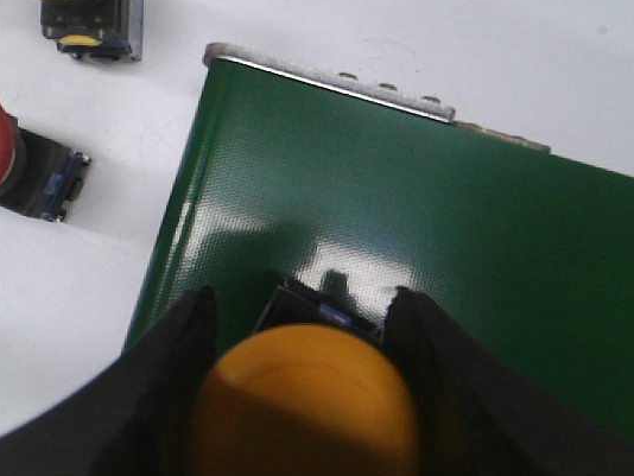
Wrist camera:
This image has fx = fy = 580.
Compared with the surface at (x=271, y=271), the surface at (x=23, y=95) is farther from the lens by 63 millimetres.
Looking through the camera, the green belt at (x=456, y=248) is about 182 millimetres away.
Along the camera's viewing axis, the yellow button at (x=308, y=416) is 97 millimetres out.
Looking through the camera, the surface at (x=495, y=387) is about 90 millimetres away.
